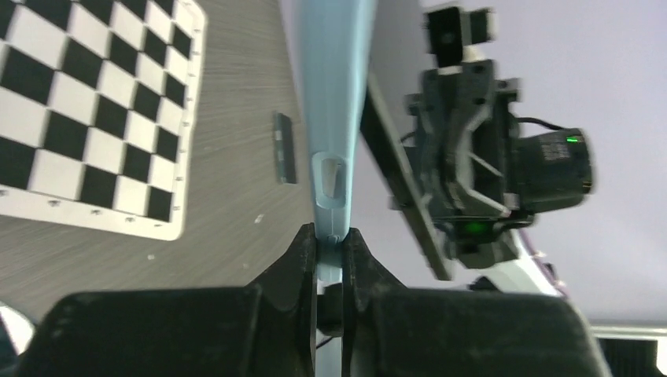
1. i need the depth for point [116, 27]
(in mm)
359 mm
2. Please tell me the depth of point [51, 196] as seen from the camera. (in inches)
11.2 in
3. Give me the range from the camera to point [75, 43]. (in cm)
31.5 cm
